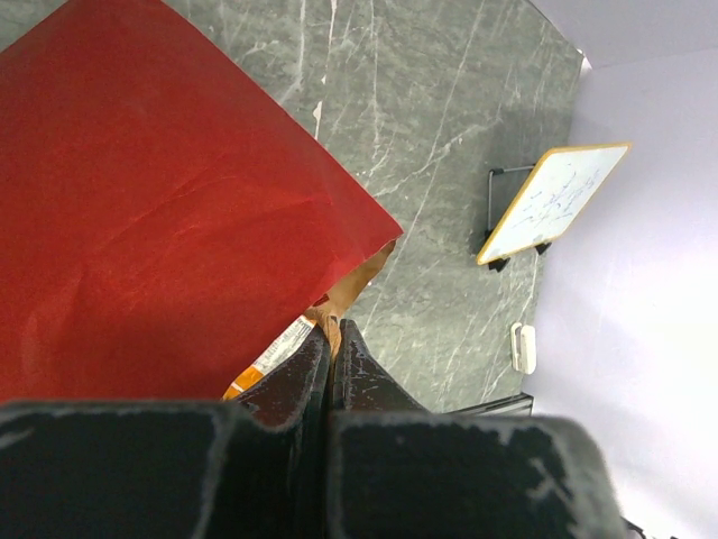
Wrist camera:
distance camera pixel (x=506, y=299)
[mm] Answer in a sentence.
Pixel (x=506, y=299) appears at a camera distance of 836 mm.

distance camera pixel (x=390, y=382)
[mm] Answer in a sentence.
Pixel (x=390, y=382) appears at a camera distance of 90 mm.

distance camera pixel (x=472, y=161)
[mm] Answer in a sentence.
Pixel (x=472, y=161) appears at a camera distance of 699 mm.

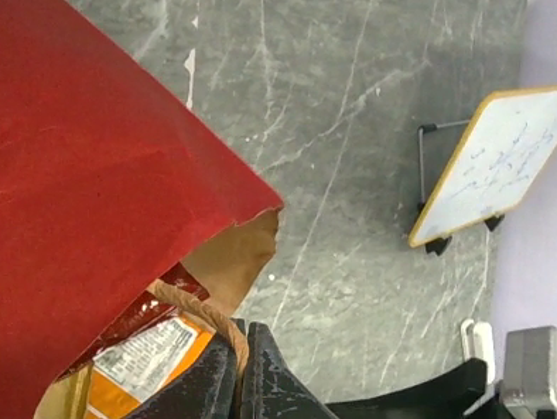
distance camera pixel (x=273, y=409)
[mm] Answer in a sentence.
Pixel (x=273, y=409) appears at a camera distance of 84 mm.

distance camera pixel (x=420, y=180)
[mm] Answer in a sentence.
Pixel (x=420, y=180) appears at a camera distance of 753 mm.

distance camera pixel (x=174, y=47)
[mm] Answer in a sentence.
Pixel (x=174, y=47) appears at a camera distance of 504 mm.

